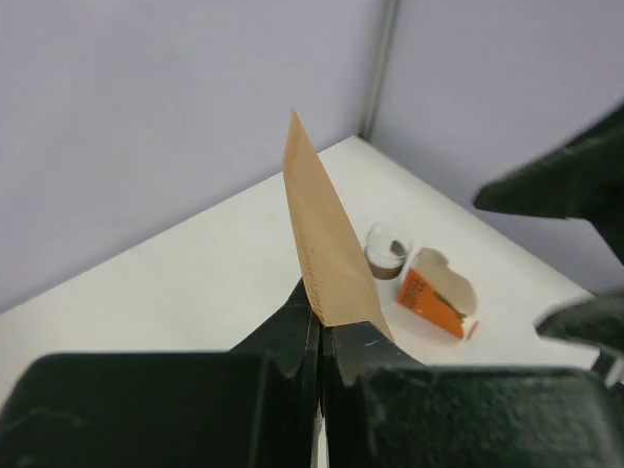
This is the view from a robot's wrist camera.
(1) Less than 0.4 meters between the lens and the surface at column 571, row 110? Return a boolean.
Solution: false
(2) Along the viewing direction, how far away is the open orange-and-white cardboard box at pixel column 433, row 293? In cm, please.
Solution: That's 64.1 centimeters.
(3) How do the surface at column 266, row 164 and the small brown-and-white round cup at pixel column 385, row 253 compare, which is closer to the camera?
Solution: Closer: the small brown-and-white round cup at pixel column 385, row 253
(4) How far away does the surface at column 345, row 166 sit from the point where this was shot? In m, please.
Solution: Roughly 0.988 meters.
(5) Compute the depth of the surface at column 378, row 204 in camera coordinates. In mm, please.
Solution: The camera is 908 millimeters from the surface at column 378, row 204.
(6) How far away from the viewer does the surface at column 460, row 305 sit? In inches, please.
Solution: Somewhere near 26.0 inches.
